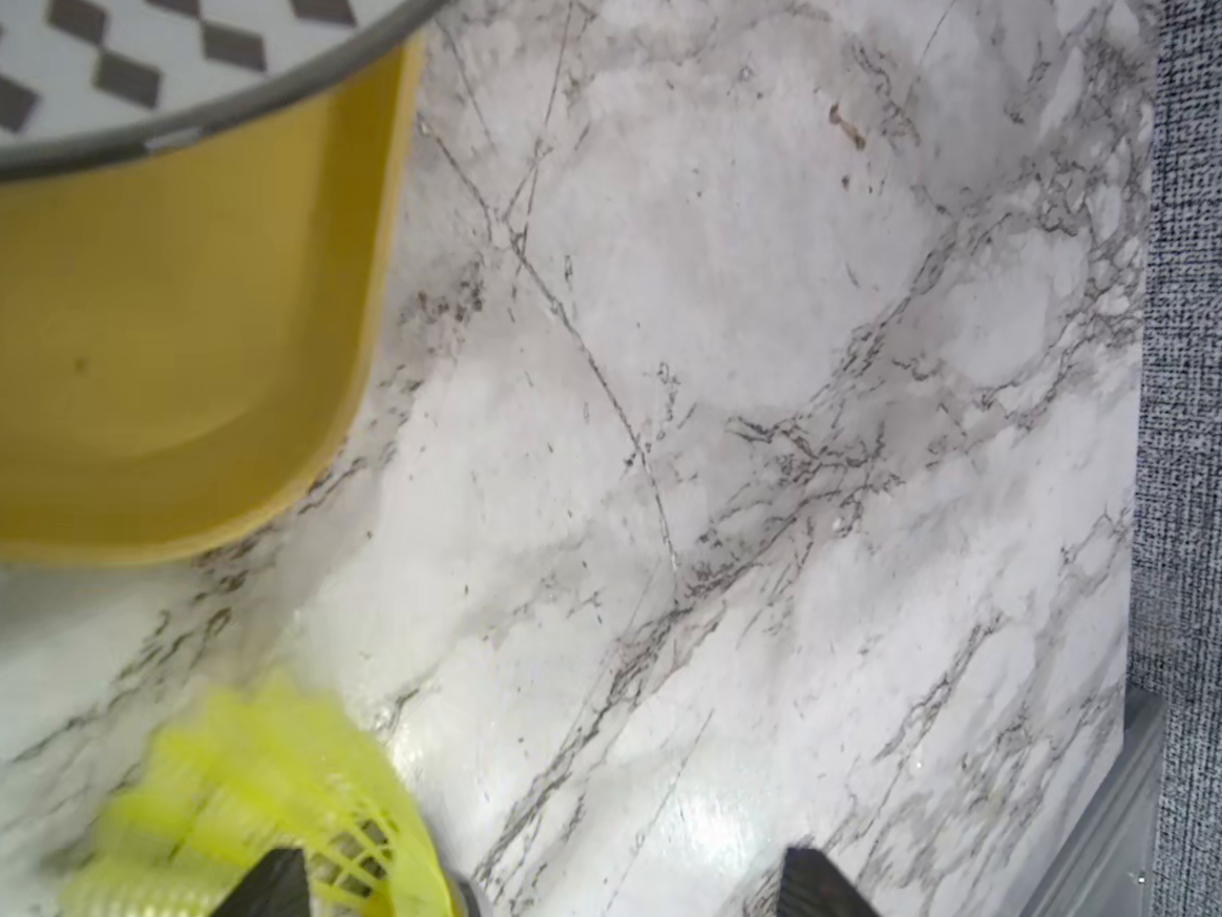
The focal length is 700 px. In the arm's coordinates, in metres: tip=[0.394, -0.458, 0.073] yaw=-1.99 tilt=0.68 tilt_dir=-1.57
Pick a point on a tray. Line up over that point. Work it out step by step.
Tray: pixel (38, 372)
Spot straight below the gripper: (362, 706)
Gap right in the image ≈ -0.045 m
Gap up in the image ≈ 0.064 m
Image right, in the arm's axes = (cos(yaw), sin(yaw)) = (cos(-1.99), sin(-1.99)) = (-0.407, -0.913)
Image up, in the arm's axes = (-sin(yaw), cos(yaw)) = (0.913, -0.407)
Move = gap right × image right + gap up × image up = -0.045 × (-0.407, -0.913) + 0.064 × (0.913, -0.407) = (0.077, 0.015) m
Goal = tip + move = (0.394, -0.458) + (0.077, 0.015) = (0.471, -0.443) m
Length of the move = √(0.077² + 0.015²) = 0.078 m
Lined up before the move (within 0.02 m)? 0.078 ≥ 0.02, so no
